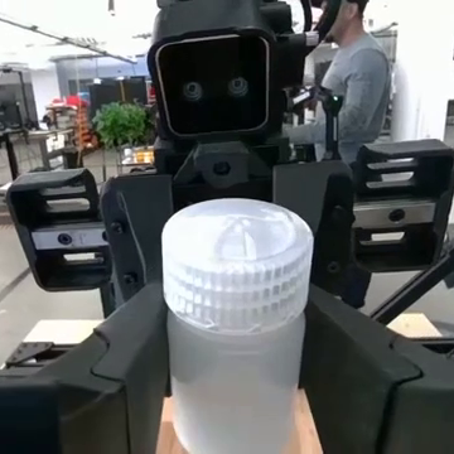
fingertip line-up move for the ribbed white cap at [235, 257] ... 0.003 m to the left, then 0.023 m up
